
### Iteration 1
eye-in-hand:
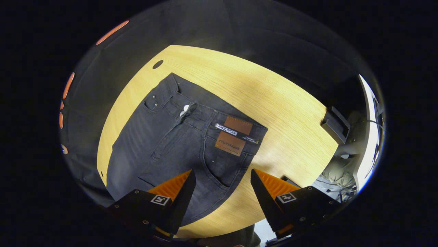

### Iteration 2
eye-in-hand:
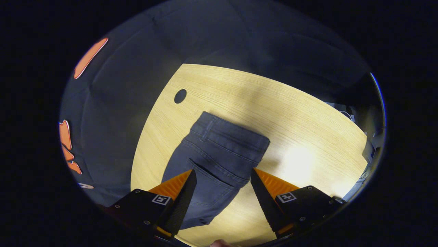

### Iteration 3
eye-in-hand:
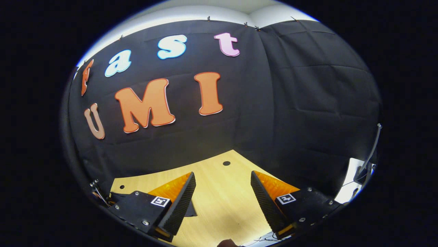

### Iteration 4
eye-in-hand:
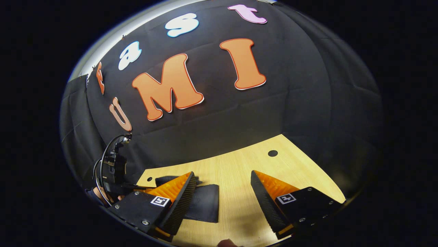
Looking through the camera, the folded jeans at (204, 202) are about 14 in away.
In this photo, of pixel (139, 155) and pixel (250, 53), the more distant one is pixel (139, 155).
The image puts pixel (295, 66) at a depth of 17 in.
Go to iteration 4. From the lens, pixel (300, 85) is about 20 in away.
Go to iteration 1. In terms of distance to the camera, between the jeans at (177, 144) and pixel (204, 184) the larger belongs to the jeans at (177, 144).
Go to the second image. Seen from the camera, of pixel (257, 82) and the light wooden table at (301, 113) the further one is pixel (257, 82).
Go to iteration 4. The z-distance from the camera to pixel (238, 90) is 20 in.
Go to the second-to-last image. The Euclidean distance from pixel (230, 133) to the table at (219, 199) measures 22 in.
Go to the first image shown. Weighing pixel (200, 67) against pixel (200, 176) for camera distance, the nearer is pixel (200, 176).
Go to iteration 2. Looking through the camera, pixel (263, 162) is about 7 in away.
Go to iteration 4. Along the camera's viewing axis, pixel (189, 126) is 23 in out.
